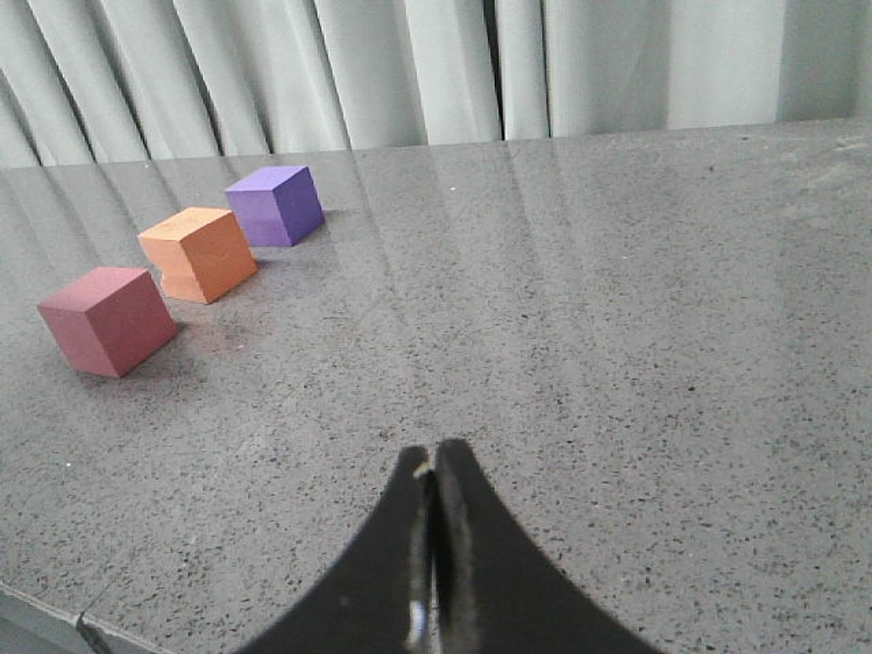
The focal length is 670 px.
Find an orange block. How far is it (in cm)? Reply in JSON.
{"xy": [198, 248], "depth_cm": 55.6}
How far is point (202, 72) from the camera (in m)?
0.95
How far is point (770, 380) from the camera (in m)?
0.35
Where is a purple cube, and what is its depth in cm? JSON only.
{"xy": [274, 203], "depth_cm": 62.5}
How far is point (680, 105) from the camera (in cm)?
70.2
